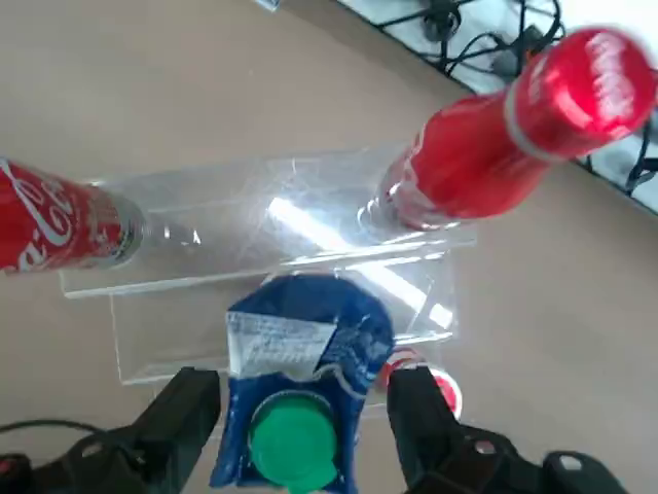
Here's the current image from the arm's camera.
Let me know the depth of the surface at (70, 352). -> 41.5 cm
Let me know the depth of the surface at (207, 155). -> 42.1 cm
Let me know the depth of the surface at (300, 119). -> 42.6 cm
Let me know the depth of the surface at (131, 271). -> 26.6 cm
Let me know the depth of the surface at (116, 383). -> 41.7 cm
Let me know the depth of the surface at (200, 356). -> 42.0 cm
